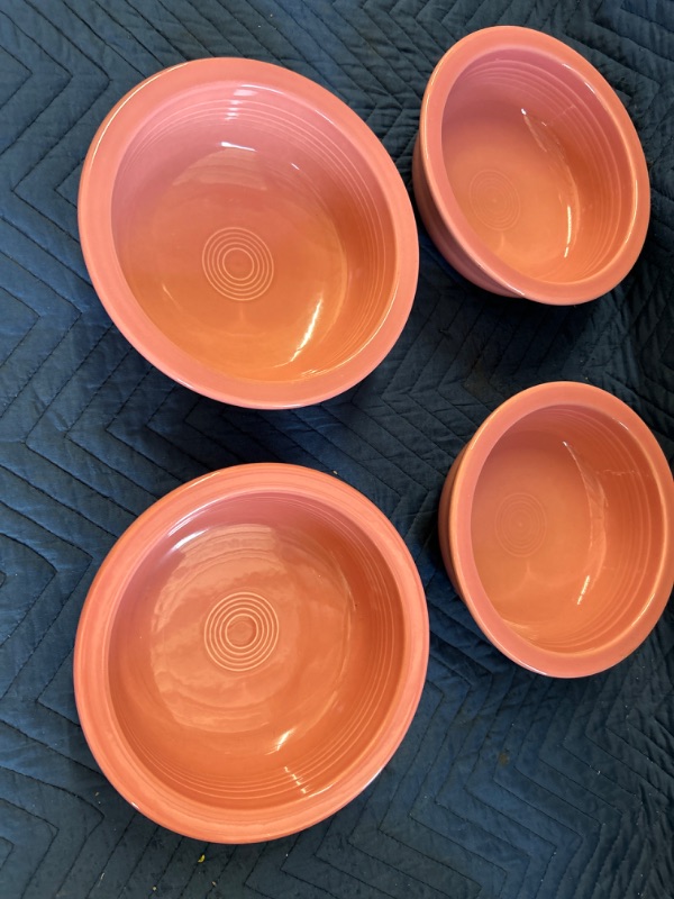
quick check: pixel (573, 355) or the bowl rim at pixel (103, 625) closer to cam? The bowl rim at pixel (103, 625).
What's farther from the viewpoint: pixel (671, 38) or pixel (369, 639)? Pixel (671, 38).
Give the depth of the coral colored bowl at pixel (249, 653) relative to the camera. 64.9 cm.
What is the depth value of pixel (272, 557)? 66.5 cm.
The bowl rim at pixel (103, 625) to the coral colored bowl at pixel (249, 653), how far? 10.5 cm.
